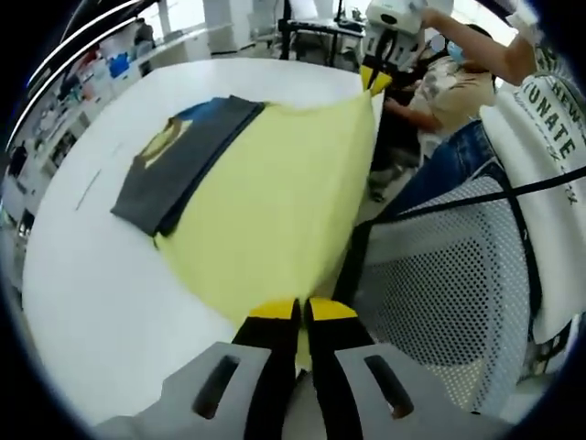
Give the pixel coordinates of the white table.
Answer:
[102,276]

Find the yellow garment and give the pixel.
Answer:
(276, 198)

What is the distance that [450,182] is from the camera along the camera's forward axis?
14.7 cm

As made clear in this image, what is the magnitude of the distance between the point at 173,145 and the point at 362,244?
0.351 metres

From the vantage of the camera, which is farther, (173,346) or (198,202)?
(198,202)

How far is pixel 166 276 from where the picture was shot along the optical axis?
0.188 meters

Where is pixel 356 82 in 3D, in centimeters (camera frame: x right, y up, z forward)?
(15.5, 37.4, 43.6)

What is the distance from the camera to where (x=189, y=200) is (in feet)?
0.768

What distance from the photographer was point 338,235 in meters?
0.164

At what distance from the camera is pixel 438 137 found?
567 mm

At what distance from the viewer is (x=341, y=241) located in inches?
6.37

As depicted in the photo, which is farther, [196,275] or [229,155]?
[229,155]

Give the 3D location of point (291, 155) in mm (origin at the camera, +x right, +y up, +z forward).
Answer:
(-13, 83, 259)

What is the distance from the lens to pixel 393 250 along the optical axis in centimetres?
17.9

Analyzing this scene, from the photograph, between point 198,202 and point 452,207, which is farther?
point 198,202

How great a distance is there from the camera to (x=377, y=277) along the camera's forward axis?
18.9 cm

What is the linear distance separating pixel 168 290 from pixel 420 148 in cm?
93.7

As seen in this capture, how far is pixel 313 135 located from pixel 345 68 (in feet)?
6.549

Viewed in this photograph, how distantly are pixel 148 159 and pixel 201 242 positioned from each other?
0.224m
